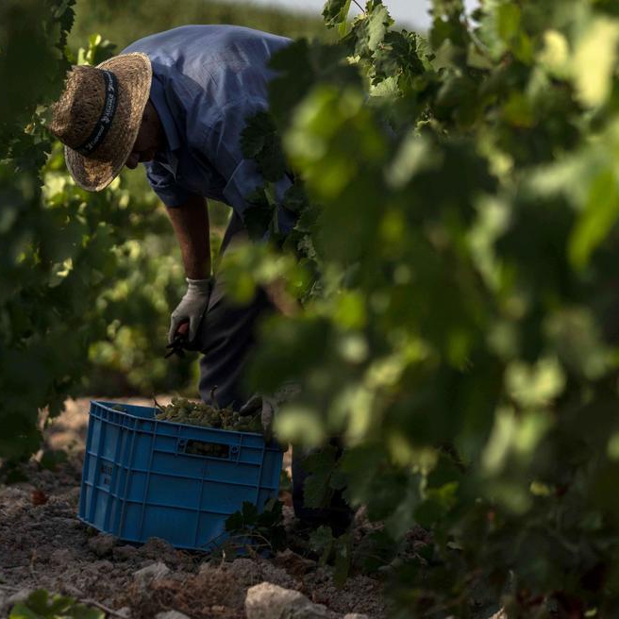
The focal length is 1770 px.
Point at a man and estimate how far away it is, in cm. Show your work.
Position in the image: (188, 168)
Endpoints: (146, 39), (303, 521)
Size in pixels = sqrt((303 - 146)^2 + (521 - 39)^2) = 507 px
Real size ≈ 132.5 cm
Depth = focal length * real size / size in pixels = 1770 * 132.5 / 507 = 462.6 cm
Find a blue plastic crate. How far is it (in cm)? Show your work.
Position in the image: (169, 476)
Endpoints: (83, 470), (278, 483)
Size in pixels = sqrt((278 - 83)^2 + (483 - 470)^2) = 195 px
Real size ≈ 48.2 cm
Depth = focal length * real size / size in pixels = 1770 * 48.2 / 195 = 437.5 cm
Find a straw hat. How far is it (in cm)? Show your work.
Position in the image: (101, 117)
Endpoints: (78, 185), (126, 53)
Size in pixels = sqrt((126 - 78)^2 + (185 - 53)^2) = 140 px
Real size ≈ 35.9 cm
Depth = focal length * real size / size in pixels = 1770 * 35.9 / 140 = 453.9 cm
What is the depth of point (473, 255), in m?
2.59
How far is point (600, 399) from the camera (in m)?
2.67
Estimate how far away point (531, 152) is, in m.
2.82
